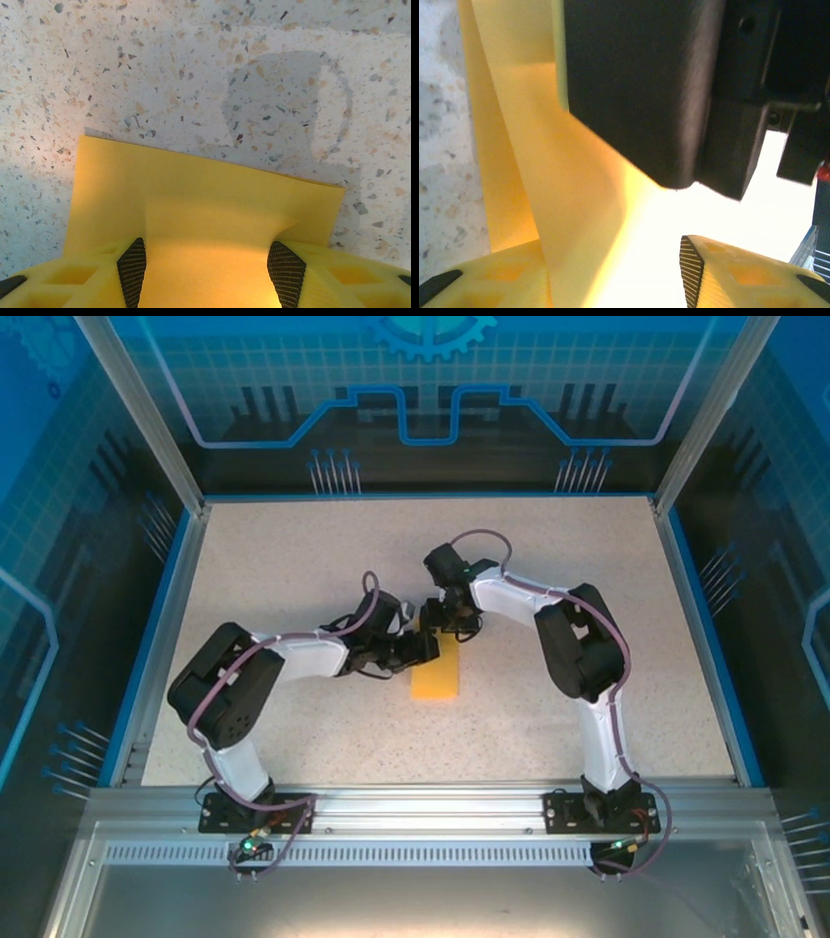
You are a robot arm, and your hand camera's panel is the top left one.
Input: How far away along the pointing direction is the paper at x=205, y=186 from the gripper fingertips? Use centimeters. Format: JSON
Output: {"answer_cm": 0.8}
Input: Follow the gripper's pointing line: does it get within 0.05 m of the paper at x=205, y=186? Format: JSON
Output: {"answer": true}
